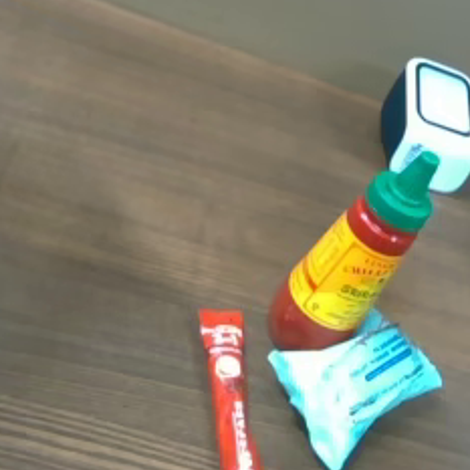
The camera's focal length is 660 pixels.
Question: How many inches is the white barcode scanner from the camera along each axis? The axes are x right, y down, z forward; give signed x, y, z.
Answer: (8.5, -4.4, 26.9)

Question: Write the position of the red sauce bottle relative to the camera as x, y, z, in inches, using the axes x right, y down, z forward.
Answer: (2.9, 1.8, 17.1)

